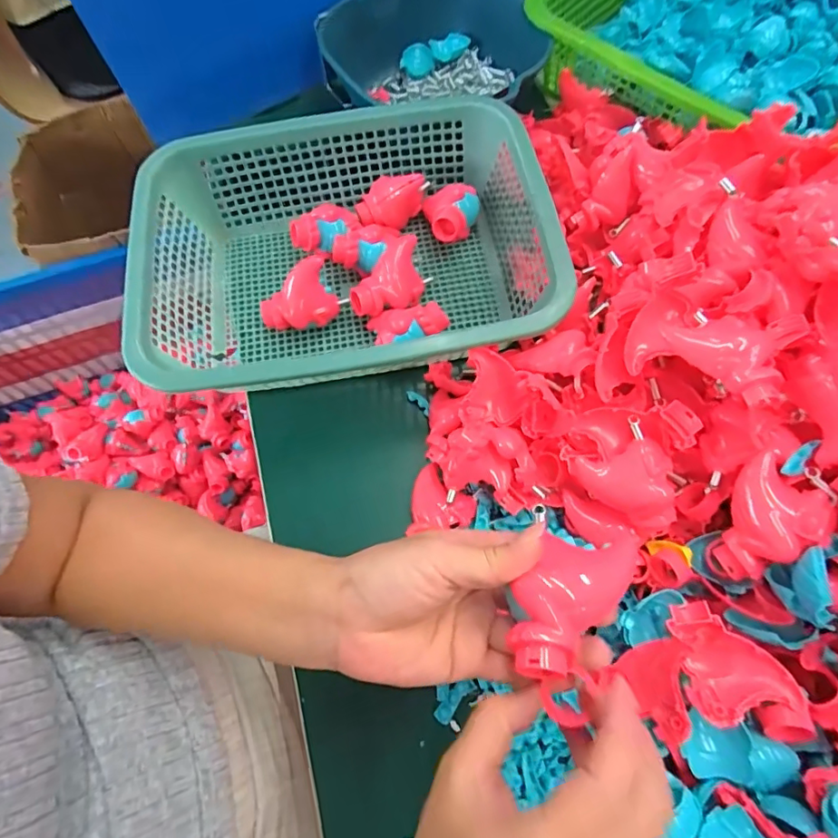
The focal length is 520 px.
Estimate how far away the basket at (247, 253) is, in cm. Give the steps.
Opposite edges: (123, 279), (556, 210)
Real size ~ 39.6 cm
Size in the image = sqrt((556 - 123)**2 + (279 - 210)**2) = 438 px
Depth = focal length * real size / size in the image = 520 * 39.6 / 438 = 47.0 cm
